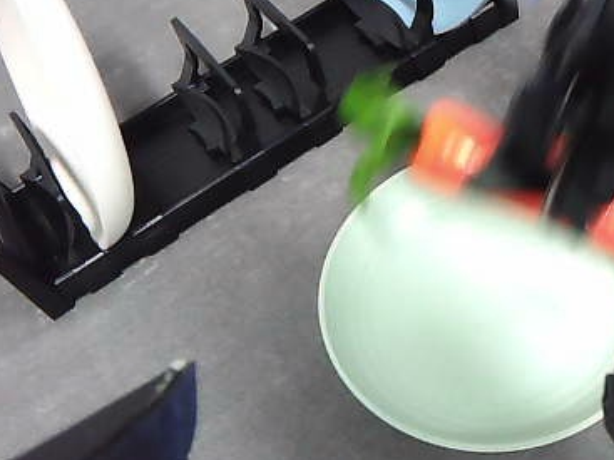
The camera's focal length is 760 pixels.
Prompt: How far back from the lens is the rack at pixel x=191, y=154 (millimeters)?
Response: Roughly 580 mm.

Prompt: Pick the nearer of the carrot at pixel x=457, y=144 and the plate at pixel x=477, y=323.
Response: The carrot.

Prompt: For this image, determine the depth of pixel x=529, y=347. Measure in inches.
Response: Roughly 16.5 in.

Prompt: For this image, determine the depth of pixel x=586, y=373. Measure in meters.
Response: Roughly 0.400 m.

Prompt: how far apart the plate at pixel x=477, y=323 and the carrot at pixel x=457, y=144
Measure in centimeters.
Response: Roughly 18.5 cm.

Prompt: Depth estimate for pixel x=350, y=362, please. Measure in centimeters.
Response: Roughly 42.6 cm.

